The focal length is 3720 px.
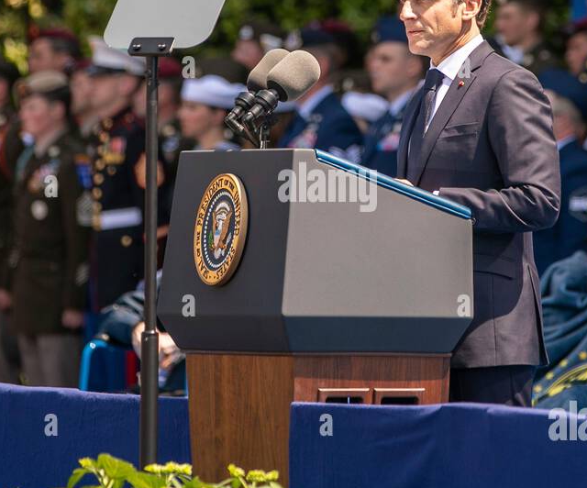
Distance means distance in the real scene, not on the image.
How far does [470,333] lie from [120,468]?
1.26m

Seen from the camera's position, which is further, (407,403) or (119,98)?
(119,98)

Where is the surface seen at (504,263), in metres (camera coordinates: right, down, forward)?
(0.51, 0.05, 8.98)

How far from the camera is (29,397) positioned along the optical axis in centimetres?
1117

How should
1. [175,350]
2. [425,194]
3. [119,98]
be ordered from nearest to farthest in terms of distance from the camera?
1. [425,194]
2. [175,350]
3. [119,98]

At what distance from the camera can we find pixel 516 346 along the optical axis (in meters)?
8.89

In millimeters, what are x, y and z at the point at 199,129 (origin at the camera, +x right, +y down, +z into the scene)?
(-463, -562, 18300)

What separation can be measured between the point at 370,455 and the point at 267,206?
29.9 inches

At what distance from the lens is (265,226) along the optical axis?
8.35 meters

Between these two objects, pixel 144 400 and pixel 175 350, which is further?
pixel 175 350

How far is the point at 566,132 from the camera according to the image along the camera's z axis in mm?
16691

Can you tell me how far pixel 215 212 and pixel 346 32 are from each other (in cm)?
1145

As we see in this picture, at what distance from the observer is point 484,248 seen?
897 cm

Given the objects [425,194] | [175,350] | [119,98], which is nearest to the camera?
[425,194]

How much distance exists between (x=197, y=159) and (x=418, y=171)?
0.55 meters

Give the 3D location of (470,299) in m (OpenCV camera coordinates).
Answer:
(0.40, 0.13, 8.40)

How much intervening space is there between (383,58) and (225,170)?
9384 millimetres

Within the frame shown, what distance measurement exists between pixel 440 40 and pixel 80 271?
34.0 feet

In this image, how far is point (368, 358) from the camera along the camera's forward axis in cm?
858

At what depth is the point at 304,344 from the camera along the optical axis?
8.31 m

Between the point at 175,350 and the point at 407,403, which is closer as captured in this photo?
the point at 407,403

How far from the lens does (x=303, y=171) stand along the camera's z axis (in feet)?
27.0

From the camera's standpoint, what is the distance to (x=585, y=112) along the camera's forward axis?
660 inches
